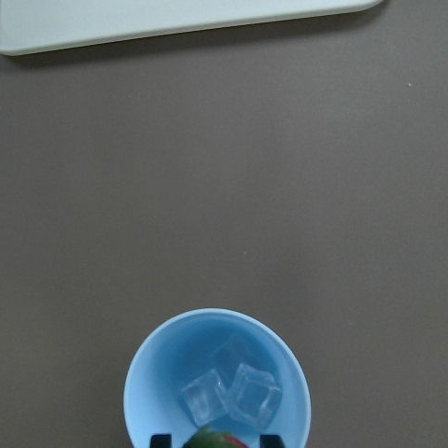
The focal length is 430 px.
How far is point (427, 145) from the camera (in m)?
0.268
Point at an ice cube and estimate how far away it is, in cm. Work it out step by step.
Pixel: (231, 354)
Edge pixels: (217, 370), (247, 347)
Apparent size = sqrt((247 - 217)^2 + (370 - 347)^2) = 38 px
True size: about 2.2 cm
Depth = focal length * true size / apparent size = 430 * 2.2 / 38 = 24.9 cm
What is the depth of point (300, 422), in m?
0.179
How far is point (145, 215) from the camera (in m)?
0.286
